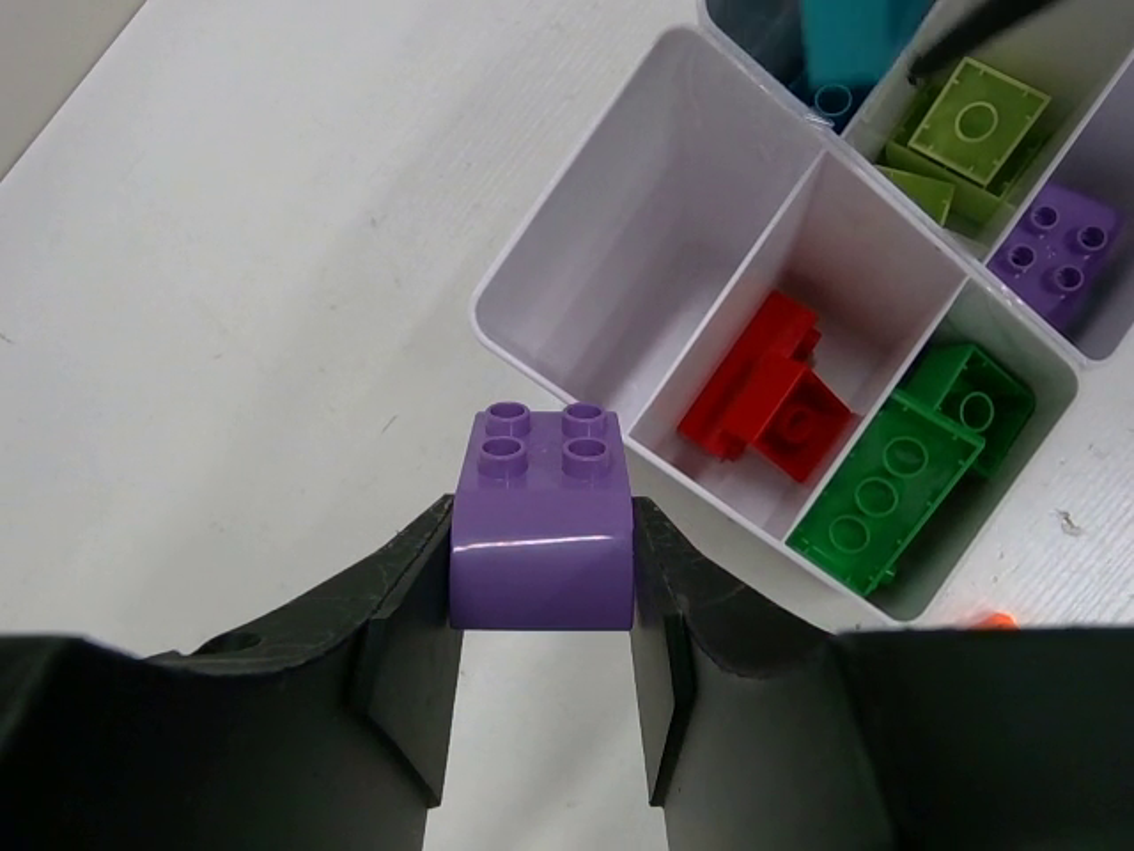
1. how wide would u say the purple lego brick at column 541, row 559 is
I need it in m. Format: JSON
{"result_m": 0.032}
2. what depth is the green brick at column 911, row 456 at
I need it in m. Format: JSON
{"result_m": 0.212}
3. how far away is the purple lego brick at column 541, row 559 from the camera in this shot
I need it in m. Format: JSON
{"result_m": 0.119}
